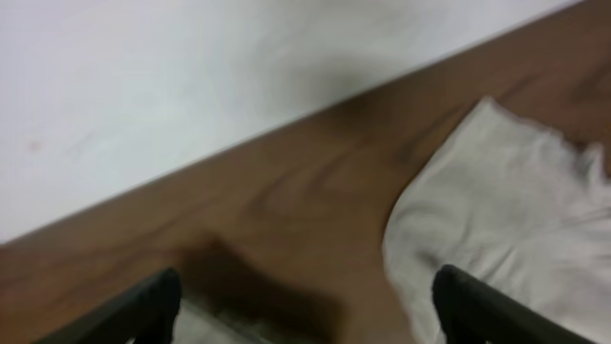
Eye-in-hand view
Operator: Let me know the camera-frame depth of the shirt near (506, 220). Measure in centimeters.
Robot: 32 centimeters.
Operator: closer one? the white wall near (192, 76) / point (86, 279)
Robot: The white wall near (192, 76).
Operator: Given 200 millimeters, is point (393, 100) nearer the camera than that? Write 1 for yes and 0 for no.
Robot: 0
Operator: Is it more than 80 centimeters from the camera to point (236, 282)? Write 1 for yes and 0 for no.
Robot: 0
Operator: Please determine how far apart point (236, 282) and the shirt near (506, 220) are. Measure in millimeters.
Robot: 325 millimeters.
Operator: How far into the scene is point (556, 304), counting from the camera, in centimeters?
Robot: 29 centimeters.
